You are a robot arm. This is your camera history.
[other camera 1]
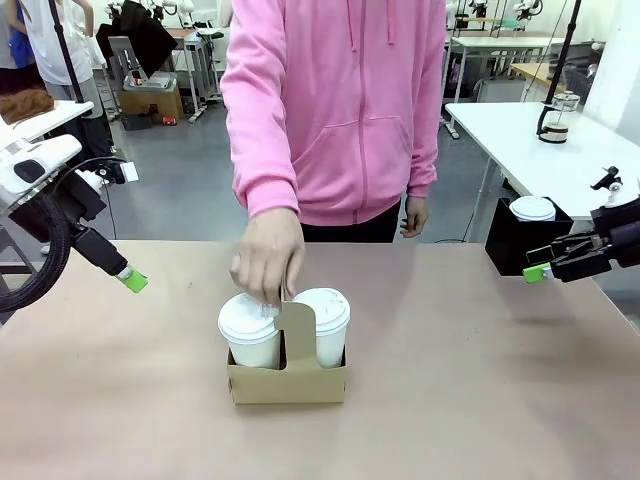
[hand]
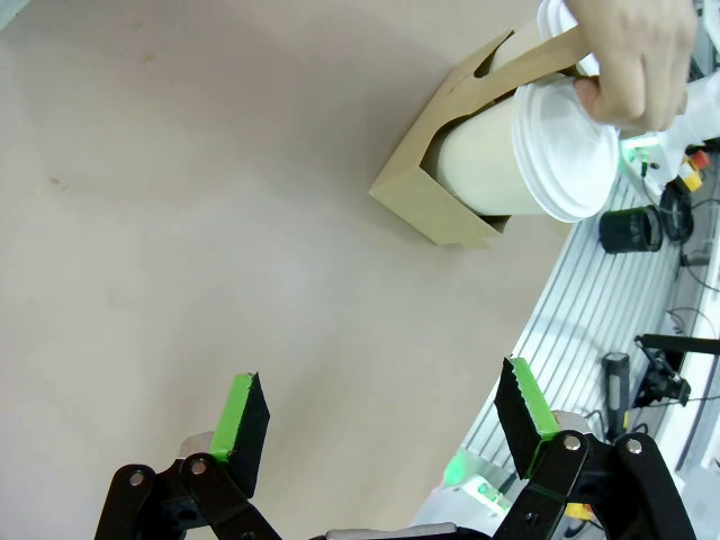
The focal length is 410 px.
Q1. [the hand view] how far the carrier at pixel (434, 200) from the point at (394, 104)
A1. around 0.127 m

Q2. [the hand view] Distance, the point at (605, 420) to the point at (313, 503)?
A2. around 0.626 m

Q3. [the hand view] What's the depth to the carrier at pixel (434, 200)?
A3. around 0.288 m

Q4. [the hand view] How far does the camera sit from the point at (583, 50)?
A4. around 0.165 m

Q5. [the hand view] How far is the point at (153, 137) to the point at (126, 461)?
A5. around 0.264 m

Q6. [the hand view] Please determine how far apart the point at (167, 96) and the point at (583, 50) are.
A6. around 0.302 m

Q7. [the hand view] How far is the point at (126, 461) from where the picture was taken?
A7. around 0.271 m

